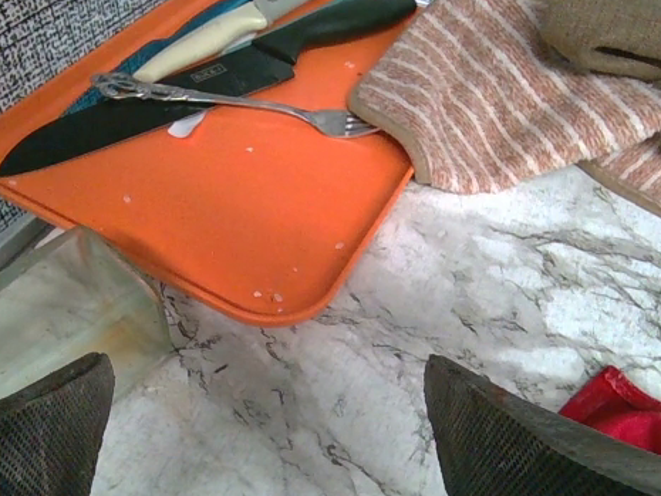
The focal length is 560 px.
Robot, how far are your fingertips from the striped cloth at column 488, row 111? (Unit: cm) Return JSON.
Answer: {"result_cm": 25.0}
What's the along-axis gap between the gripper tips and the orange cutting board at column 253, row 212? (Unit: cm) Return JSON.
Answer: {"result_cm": 14.2}
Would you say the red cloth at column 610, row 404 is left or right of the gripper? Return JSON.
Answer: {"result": "right"}
